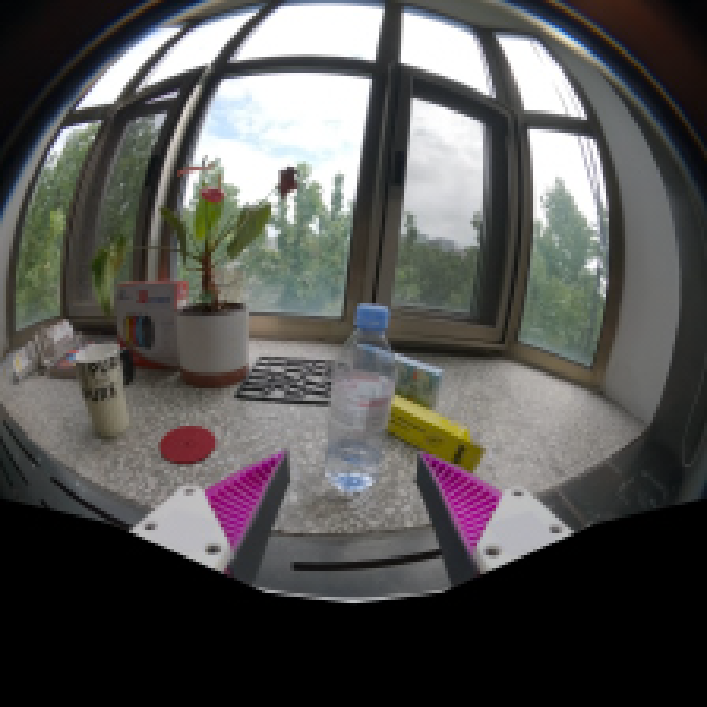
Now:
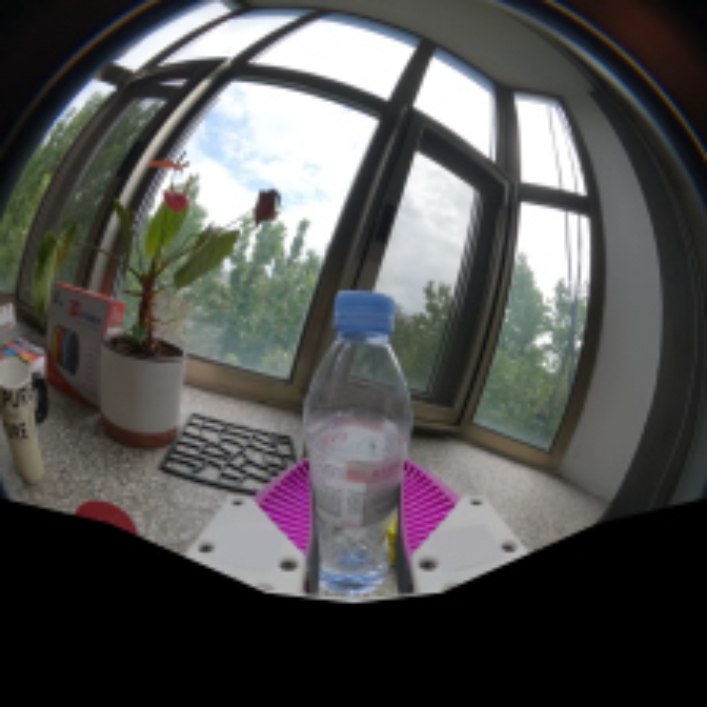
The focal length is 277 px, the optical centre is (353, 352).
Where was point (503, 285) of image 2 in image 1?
[526, 208]
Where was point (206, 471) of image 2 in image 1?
[274, 392]
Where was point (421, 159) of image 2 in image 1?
[420, 104]
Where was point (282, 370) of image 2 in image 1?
[335, 311]
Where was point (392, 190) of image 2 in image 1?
[399, 139]
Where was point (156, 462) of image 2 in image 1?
[231, 393]
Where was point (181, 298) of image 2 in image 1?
[232, 271]
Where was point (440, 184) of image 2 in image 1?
[445, 124]
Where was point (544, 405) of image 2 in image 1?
[582, 322]
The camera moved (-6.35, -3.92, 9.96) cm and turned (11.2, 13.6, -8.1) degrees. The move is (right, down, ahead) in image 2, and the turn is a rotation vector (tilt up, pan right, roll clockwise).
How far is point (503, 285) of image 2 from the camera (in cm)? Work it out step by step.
In image 1: (526, 208)
Lens distortion: too large to triangulate
Depth ≈ 92.6 cm
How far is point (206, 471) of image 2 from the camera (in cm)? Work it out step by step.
In image 1: (274, 392)
Lens distortion: too large to triangulate
Depth ≈ 35.2 cm
